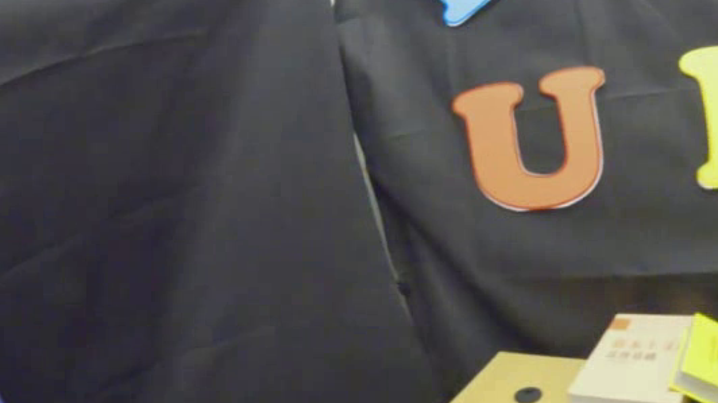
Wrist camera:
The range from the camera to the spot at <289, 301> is 38in.
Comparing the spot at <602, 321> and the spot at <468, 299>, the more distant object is the spot at <468, 299>.
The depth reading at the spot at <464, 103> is 37in.
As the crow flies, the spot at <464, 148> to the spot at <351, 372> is 26in.
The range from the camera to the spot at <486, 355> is 40in.
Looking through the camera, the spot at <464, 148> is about 38in away.
